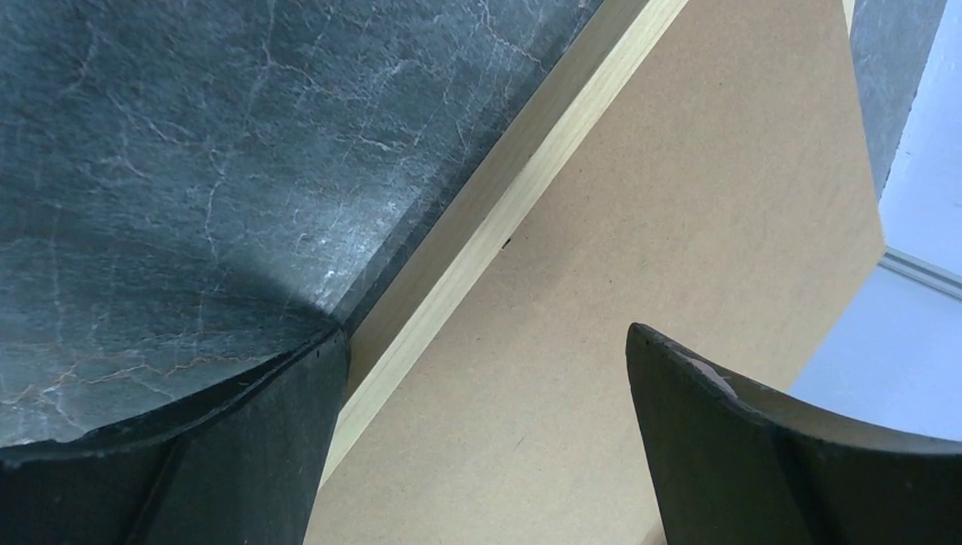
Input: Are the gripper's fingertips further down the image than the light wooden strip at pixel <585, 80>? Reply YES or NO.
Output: YES.
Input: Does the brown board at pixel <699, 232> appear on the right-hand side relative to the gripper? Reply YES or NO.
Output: YES
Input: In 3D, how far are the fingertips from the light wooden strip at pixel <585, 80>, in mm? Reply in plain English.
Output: From the fingertips, the distance to the light wooden strip at pixel <585, 80> comes to 82 mm.
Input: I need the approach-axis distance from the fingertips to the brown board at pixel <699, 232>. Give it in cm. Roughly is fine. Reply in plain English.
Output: The forward offset of the brown board at pixel <699, 232> from the gripper's fingertips along the tool axis is 8 cm.
